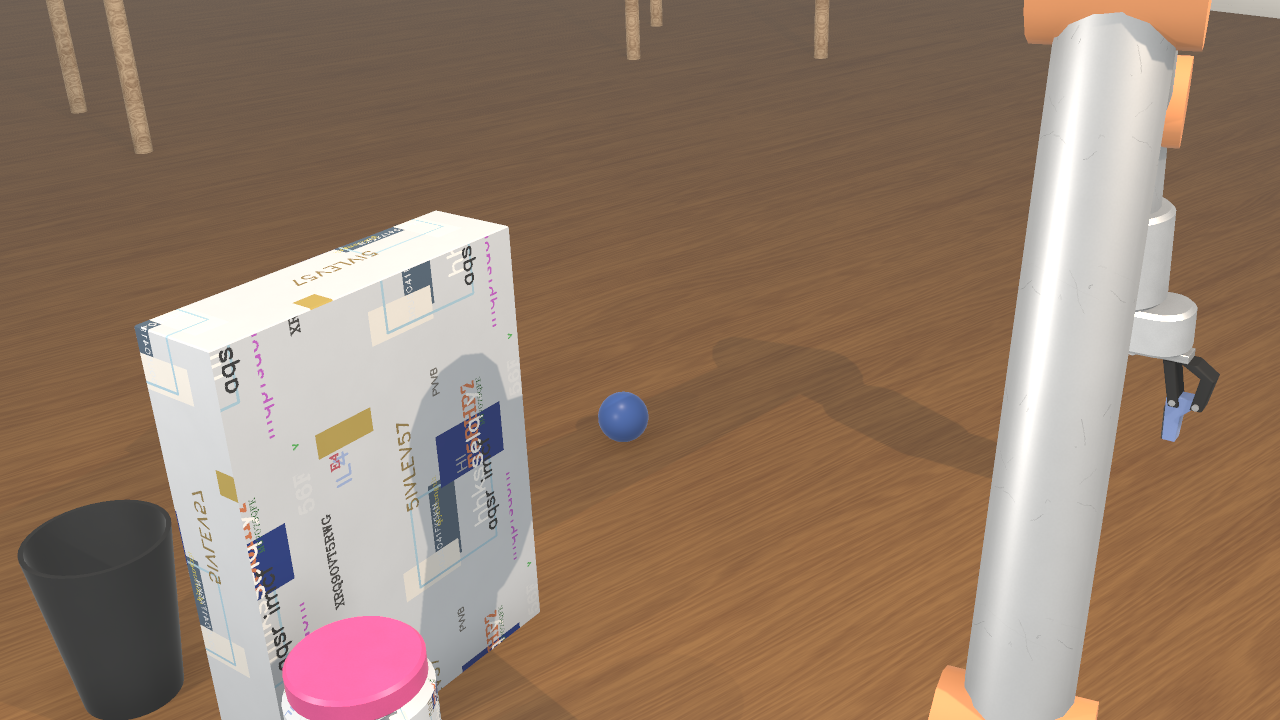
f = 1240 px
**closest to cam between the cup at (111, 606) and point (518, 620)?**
the cup at (111, 606)

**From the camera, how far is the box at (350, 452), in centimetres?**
around 67 cm

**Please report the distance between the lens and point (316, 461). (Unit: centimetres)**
around 65 cm

